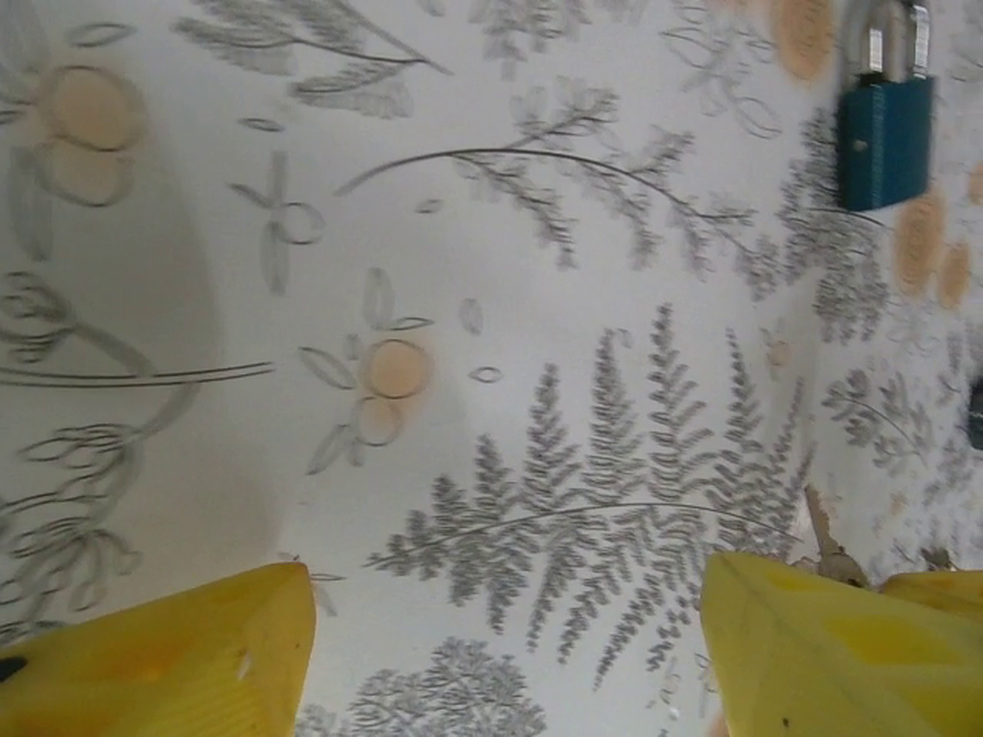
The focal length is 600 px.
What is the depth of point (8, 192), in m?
0.074
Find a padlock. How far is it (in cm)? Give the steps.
Pixel: (885, 114)
Opposite edges: (840, 105), (931, 105)
Size in the image = 931 - 840 = 91 px
True size ≈ 2.7 cm
Depth = focal length * true size / size in the image = 600 * 2.7 / 91 = 17.8 cm
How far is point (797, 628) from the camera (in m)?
0.069
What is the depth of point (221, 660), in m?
0.067
